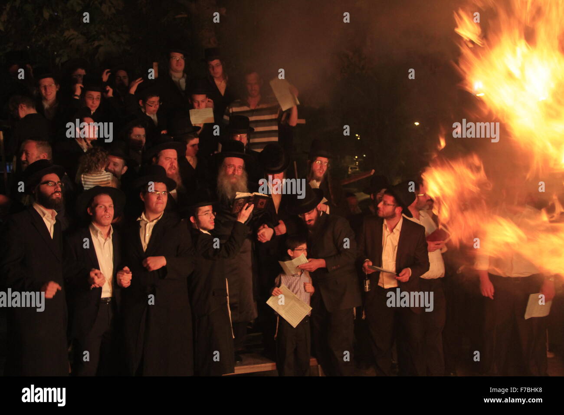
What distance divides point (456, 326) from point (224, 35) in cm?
633

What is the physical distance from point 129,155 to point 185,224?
1420 millimetres

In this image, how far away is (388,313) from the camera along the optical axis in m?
6.58

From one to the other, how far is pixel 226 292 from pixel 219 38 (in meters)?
5.82

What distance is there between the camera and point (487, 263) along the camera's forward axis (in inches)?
273

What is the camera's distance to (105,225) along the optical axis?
559 centimetres

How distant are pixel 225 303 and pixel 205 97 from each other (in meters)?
3.10

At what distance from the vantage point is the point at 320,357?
652cm

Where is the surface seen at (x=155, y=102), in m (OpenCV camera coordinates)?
(-1.65, -1.37, 7.57)

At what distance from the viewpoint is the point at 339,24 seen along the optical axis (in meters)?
9.40

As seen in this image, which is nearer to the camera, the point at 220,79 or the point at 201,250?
the point at 201,250

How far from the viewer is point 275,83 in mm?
7832

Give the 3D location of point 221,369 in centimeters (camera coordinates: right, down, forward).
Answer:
(-61, 161, 574)

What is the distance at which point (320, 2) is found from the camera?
9.52 metres

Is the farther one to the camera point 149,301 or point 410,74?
point 410,74

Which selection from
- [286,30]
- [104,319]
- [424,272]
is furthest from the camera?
[286,30]

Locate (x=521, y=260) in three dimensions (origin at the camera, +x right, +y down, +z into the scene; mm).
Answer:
(2847, 632, 6875)

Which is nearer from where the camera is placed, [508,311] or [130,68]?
[508,311]

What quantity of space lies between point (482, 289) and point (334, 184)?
221 cm

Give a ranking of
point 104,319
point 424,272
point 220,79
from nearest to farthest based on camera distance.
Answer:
point 104,319 < point 424,272 < point 220,79

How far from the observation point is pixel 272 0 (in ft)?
32.6

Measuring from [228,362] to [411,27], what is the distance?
17.8 feet

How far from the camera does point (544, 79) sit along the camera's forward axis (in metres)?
6.66
